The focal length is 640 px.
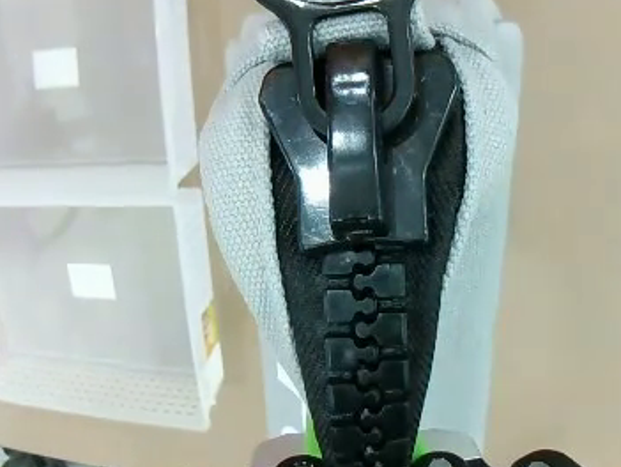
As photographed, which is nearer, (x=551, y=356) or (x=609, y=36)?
(x=609, y=36)

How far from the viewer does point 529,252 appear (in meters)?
0.51

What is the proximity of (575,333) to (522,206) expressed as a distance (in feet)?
0.42

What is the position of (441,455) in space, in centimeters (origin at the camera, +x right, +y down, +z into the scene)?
(2.2, 3.9, 10.5)

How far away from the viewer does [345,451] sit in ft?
0.34

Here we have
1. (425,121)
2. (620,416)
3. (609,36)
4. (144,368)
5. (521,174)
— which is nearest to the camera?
(425,121)

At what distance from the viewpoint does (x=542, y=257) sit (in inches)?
20.09

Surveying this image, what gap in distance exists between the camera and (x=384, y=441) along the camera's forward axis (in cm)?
10.4

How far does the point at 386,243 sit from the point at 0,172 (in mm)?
577

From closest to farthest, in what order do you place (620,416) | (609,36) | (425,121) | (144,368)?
(425,121) → (609,36) → (620,416) → (144,368)

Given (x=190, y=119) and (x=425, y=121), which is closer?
(x=425, y=121)

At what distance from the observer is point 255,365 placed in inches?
23.71

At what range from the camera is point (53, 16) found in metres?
0.54

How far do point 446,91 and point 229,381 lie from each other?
0.54m

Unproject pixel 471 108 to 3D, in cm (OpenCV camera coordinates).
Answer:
(3.1, -2.4, 11.9)

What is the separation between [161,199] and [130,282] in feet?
0.49

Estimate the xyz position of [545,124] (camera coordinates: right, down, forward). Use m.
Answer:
(0.184, -0.085, 0.476)

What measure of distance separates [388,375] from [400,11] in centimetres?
6.2

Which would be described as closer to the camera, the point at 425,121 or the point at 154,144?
the point at 425,121

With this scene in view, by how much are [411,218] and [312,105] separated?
0.085 ft

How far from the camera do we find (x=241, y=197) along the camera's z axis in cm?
12.5

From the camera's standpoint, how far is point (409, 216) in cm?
10.8

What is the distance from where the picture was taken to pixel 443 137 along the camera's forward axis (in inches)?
4.58
